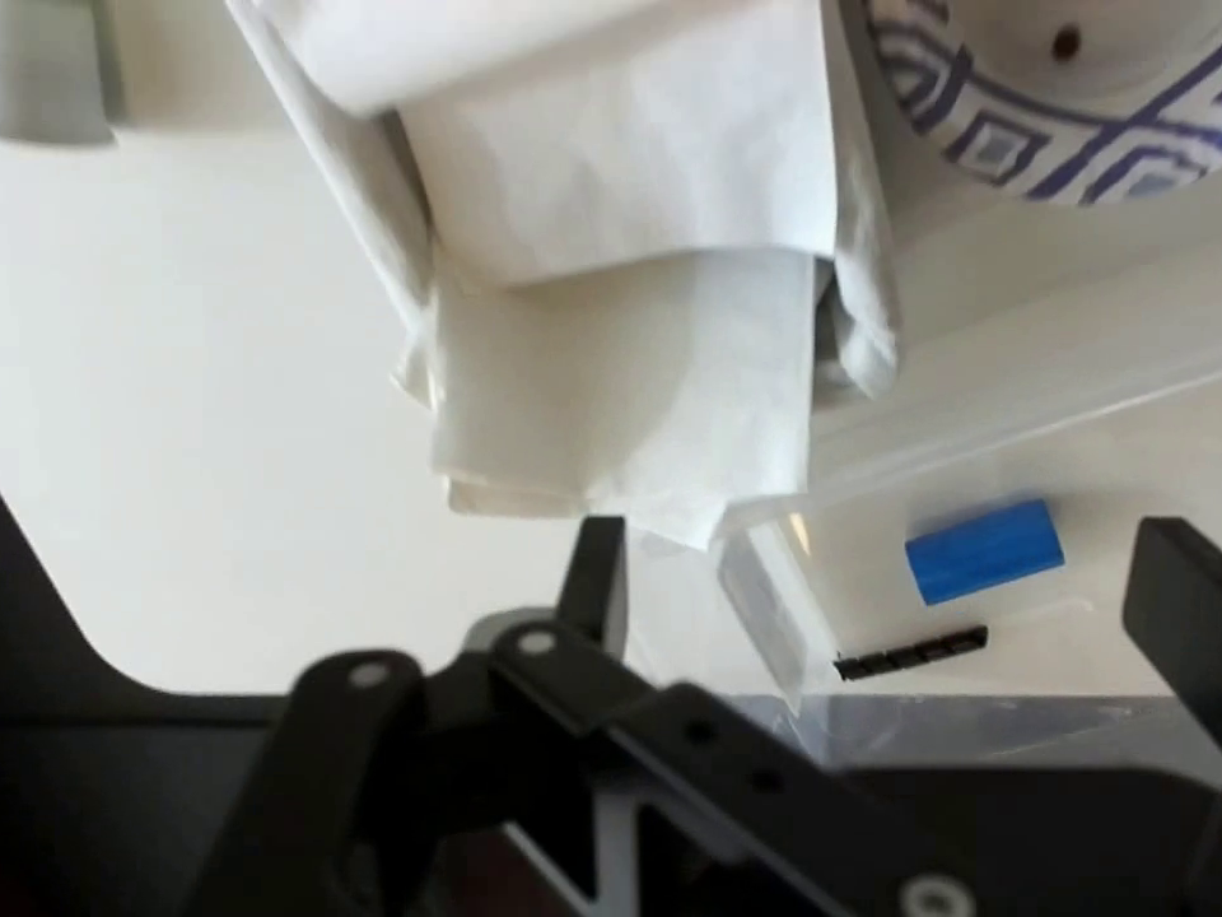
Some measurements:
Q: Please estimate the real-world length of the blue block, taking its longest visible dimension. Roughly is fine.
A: Approximately 63 mm.
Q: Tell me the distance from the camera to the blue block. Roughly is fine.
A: Approximately 407 mm.
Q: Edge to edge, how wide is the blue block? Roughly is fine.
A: Approximately 30 mm.
